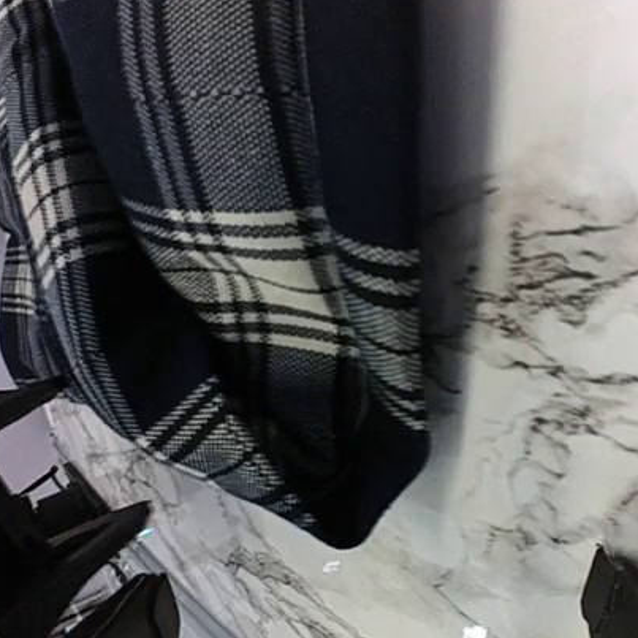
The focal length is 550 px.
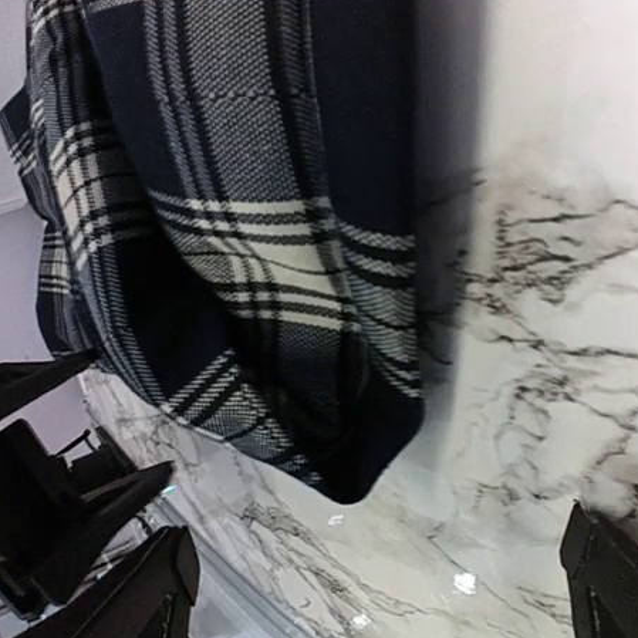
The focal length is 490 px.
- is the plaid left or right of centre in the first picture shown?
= left
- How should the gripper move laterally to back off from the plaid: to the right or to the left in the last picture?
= right
